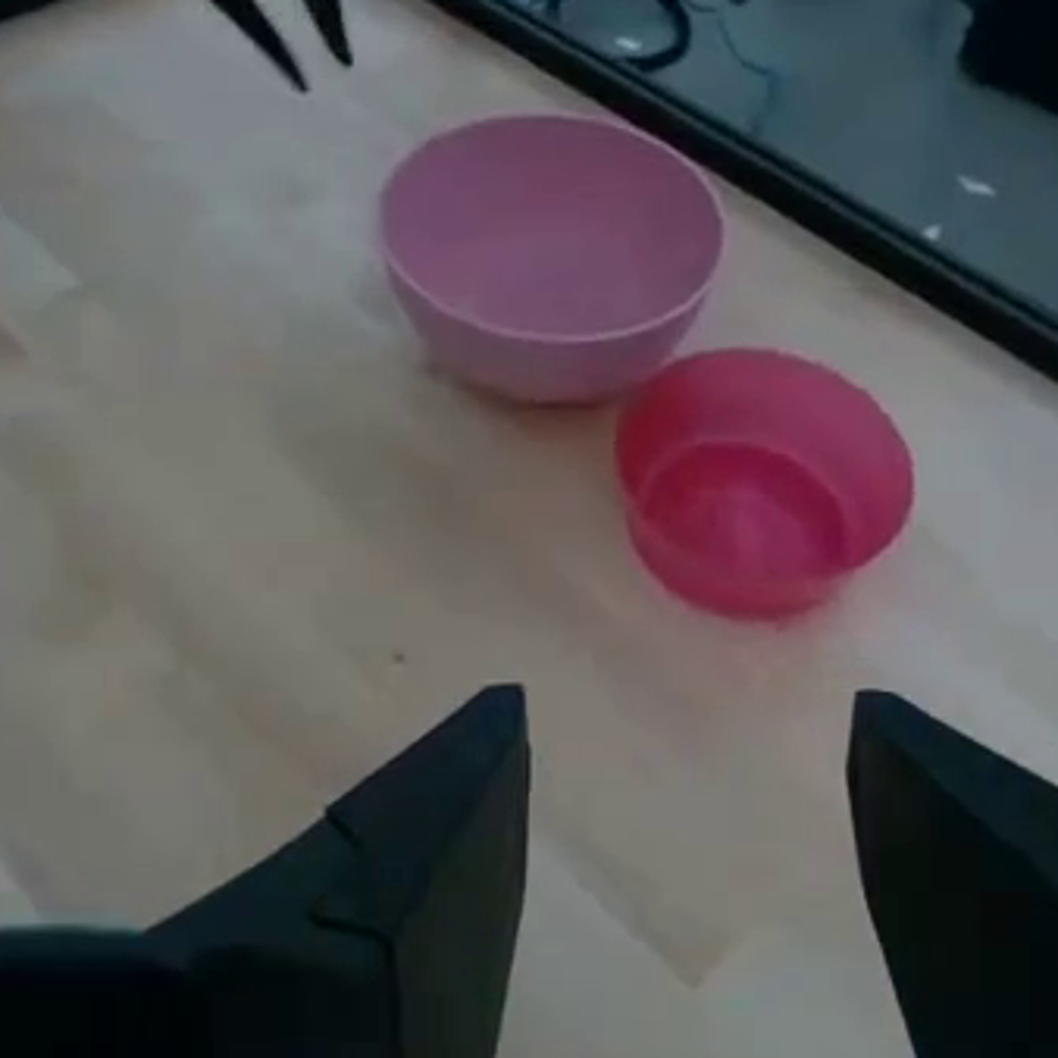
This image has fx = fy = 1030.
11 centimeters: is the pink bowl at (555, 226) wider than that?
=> yes
